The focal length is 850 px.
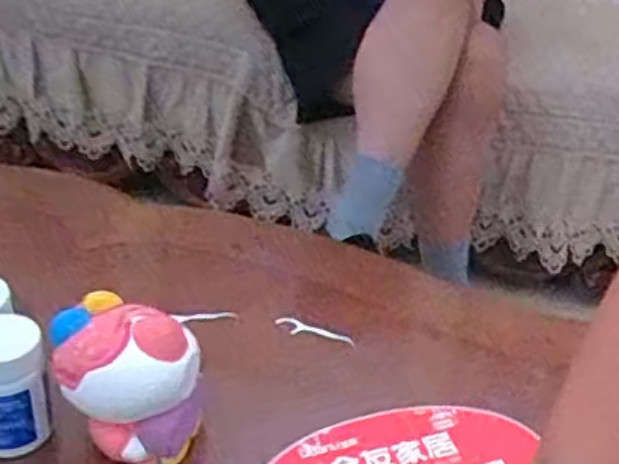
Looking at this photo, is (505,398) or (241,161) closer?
(505,398)

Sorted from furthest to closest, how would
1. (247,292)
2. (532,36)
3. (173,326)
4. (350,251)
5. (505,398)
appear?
(532,36) → (350,251) → (247,292) → (505,398) → (173,326)

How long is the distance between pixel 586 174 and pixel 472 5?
34.4 cm

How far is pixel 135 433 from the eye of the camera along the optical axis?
1.949 ft

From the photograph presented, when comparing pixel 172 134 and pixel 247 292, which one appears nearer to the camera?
pixel 247 292

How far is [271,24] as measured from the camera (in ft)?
5.026

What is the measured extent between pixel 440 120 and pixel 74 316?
0.874 meters

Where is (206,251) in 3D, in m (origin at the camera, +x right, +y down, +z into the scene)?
(-0.100, 0.019, 0.844)

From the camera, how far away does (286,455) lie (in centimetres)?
62.5

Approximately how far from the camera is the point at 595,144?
4.506ft

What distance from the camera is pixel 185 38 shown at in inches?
62.82

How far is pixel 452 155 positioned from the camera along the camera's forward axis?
1407 millimetres

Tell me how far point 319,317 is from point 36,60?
117.4cm

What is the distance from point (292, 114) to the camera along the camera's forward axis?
152.2 cm

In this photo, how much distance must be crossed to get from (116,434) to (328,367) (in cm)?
20.9

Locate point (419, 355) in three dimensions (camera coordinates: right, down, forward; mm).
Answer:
(96, 108, 738)

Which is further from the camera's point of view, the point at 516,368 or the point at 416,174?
the point at 416,174

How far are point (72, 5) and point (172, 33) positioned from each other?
0.203 m

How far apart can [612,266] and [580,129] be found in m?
0.293

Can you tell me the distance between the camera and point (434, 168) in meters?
1.402

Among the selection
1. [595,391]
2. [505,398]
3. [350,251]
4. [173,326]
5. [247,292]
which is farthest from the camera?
[350,251]

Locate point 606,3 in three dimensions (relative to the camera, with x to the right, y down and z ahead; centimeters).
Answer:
(58.3, -45.0, 163.7)

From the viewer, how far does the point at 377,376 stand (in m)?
0.731
